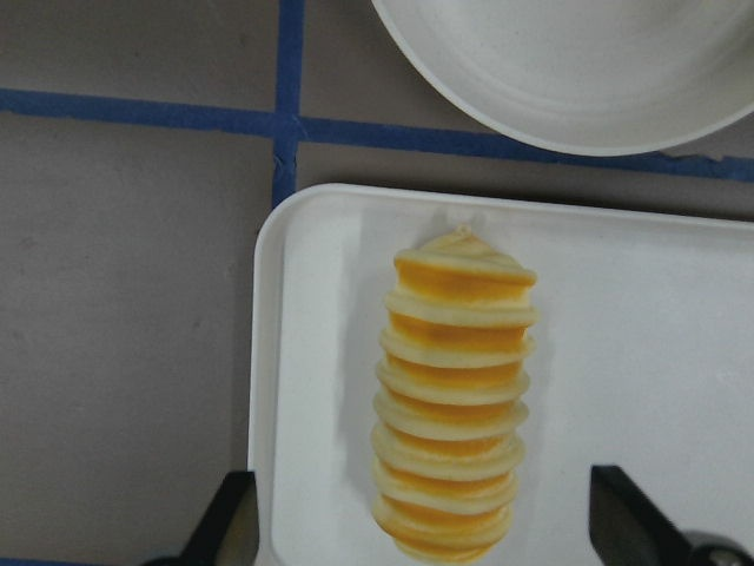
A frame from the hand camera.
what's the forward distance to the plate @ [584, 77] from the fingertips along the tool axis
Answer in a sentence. Depth-wise, along the approach, the plate @ [584, 77] lies in front of the fingers by 0.070 metres.
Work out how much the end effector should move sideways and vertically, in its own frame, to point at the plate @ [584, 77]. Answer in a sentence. Aligning the claw with the plate @ [584, 77] in gripper coordinates takes 0.068 metres right and 0.133 metres up.
